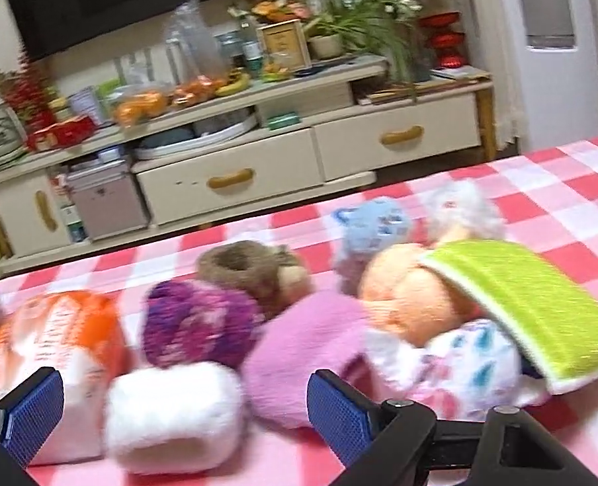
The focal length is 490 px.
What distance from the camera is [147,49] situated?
4.896ft

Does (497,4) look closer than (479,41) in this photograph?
Yes

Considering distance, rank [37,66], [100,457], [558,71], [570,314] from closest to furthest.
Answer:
[570,314]
[100,457]
[558,71]
[37,66]

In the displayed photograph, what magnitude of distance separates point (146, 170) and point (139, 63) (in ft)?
1.380

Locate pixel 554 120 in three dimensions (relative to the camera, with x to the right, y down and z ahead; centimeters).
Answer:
(76.7, -35.1, 128.2)

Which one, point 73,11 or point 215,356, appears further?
point 73,11

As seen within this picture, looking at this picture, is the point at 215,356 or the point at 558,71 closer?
the point at 215,356

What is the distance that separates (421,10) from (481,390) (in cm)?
149.2

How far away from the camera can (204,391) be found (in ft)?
0.812

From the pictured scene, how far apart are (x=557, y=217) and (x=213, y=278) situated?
305mm

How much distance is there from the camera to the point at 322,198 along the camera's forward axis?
151.8 centimetres

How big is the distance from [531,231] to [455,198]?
9.4cm

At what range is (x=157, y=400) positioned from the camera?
0.240 m

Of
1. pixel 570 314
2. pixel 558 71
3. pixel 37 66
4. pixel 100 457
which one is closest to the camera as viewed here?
pixel 570 314

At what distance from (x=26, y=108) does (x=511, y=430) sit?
1.721 metres

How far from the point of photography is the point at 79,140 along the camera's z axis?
1325 mm

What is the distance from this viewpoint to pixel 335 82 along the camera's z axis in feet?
4.420

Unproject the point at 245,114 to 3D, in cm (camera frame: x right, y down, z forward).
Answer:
(-14.6, -37.3, 140.7)

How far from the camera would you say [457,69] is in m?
1.437

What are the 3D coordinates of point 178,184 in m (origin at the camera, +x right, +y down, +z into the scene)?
(-0.339, -0.169, 1.387)

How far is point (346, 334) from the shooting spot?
275mm

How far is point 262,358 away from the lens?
0.273 metres

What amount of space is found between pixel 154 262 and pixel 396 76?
43.16 inches
